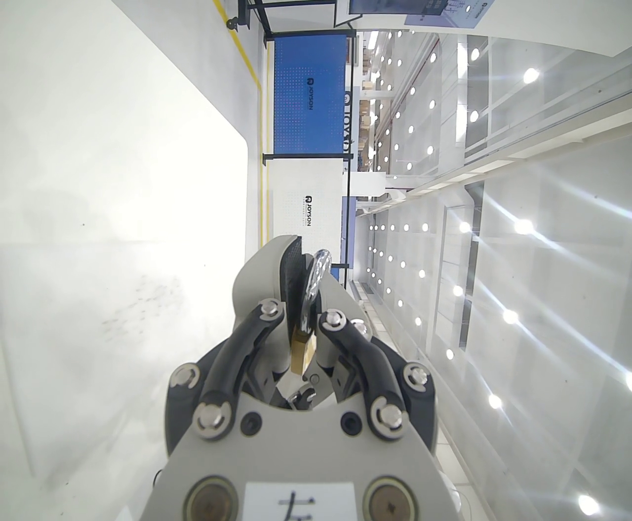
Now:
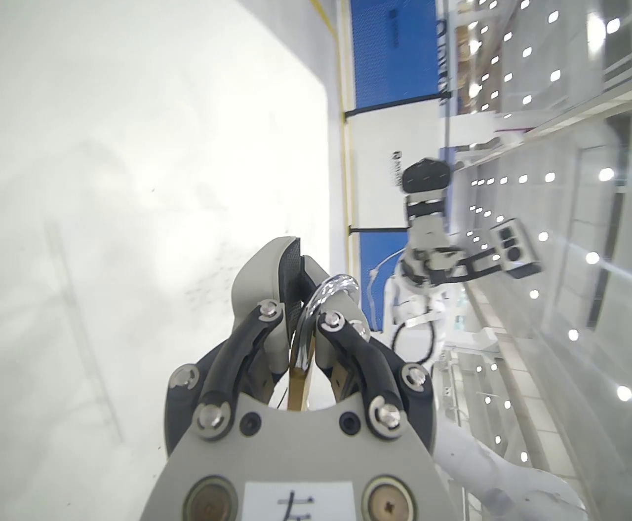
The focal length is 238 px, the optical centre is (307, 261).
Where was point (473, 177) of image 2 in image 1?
[371, 223]
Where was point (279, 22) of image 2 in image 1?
[207, 64]
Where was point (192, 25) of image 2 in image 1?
[137, 86]
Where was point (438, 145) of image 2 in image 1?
[341, 194]
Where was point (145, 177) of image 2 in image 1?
[78, 213]
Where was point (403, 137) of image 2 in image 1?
[313, 184]
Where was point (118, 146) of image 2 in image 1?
[58, 184]
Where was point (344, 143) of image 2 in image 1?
[263, 182]
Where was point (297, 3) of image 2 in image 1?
[226, 52]
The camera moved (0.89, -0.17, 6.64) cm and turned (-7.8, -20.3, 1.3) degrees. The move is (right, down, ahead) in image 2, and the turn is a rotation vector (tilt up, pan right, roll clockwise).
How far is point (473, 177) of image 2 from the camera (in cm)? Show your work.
Match in image 1: (371, 223)
Lens distortion: small
Without the rotation = (371, 223) rotated by (7.8, 20.3, -1.3) degrees = (479, 175)
Shift in x = 479 - 473 = 6 px, too small to triangulate
Estimated depth ≈ 627.2 cm
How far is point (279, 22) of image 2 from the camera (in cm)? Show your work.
Match in image 1: (207, 64)
Lens distortion: too large to triangulate
Estimated depth ≈ 149.3 cm
